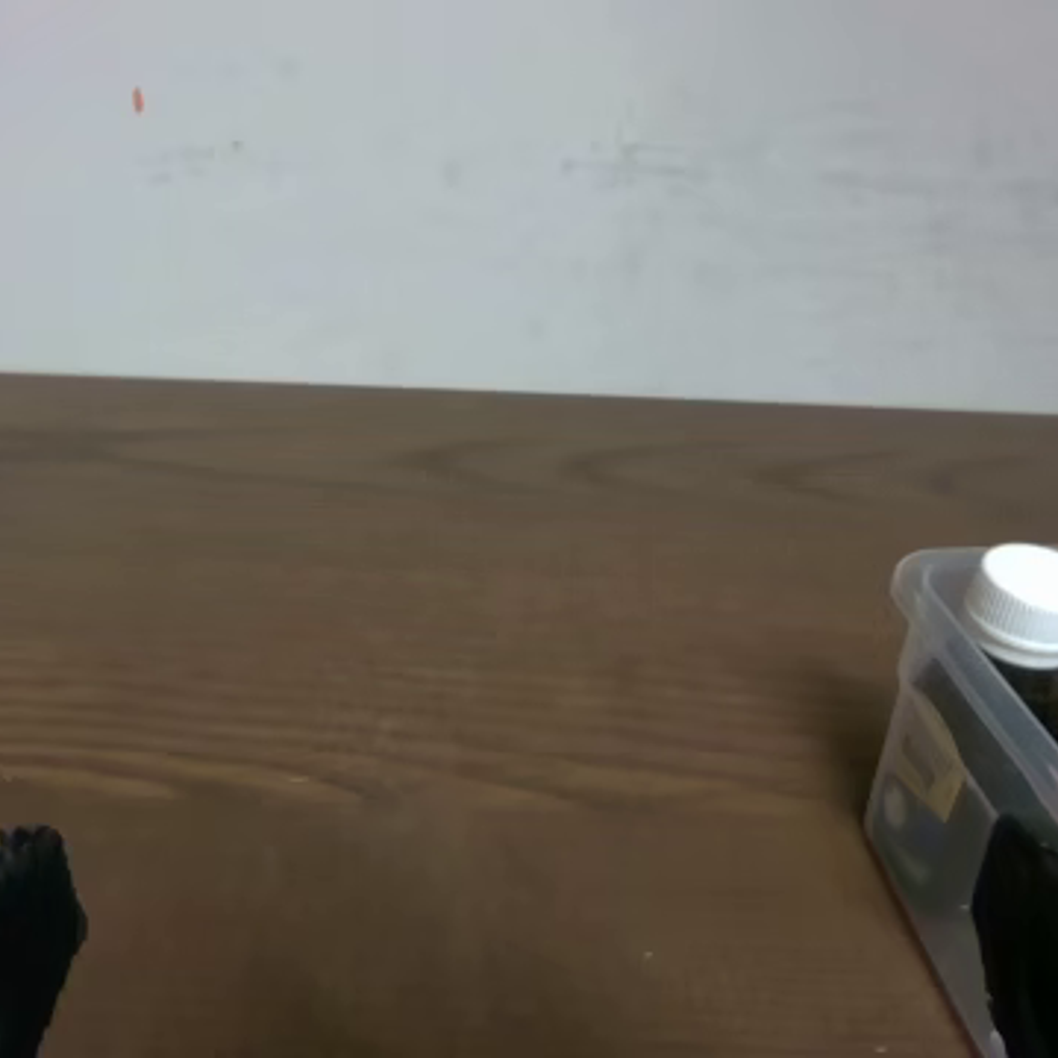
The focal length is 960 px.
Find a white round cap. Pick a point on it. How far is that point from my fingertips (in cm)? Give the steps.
Where the fingertips would meet: at (497, 869), depth ≈ 9.5 cm
White round cap: at (1035, 592), depth ≈ 24.2 cm
Ahead = object depth - fingertip depth = 24.2 - 9.5 = 14.7 cm
Right of the fingertips ≈ 13.6 cm
Down from the fingertips ≈ -1.8 cm
Distance = √(ahead² + right² + down²) = √(14.7² + 13.6² + (-1.8)²) = 20.1 cm
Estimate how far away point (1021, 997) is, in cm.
9.0
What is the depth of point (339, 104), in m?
0.53
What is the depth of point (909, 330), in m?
0.60
